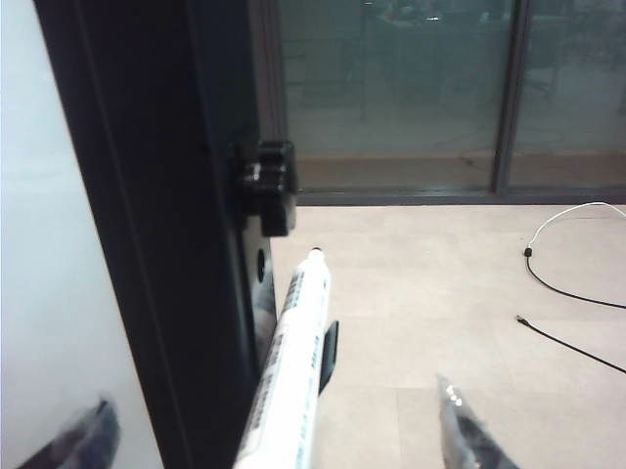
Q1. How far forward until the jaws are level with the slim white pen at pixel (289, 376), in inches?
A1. about 0.5 in

